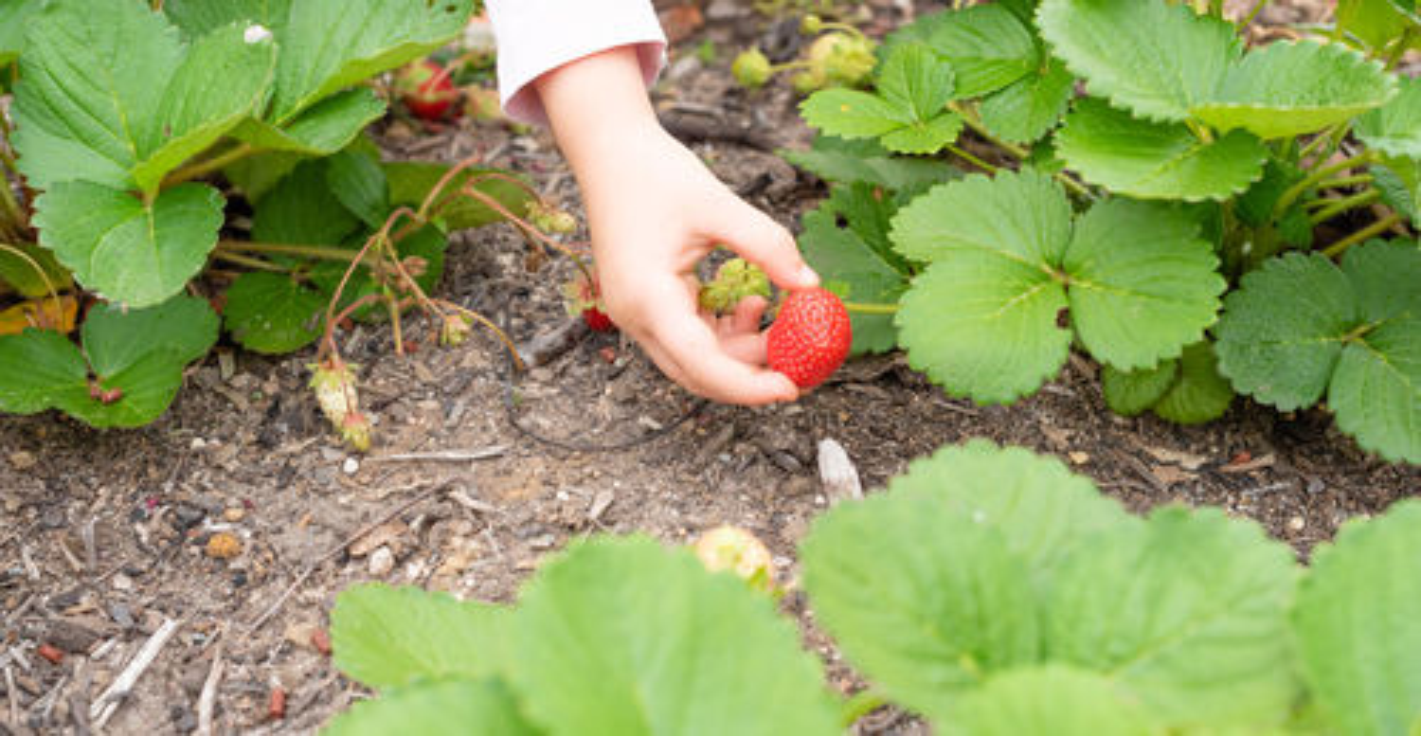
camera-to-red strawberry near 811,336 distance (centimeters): 56.5
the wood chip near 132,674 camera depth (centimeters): 56.6
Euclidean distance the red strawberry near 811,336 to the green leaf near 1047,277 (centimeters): 8.0
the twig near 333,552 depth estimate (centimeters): 60.2
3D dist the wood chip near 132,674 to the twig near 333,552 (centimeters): 7.2
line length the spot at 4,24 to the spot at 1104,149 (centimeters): 35.3
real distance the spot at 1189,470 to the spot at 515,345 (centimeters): 24.0
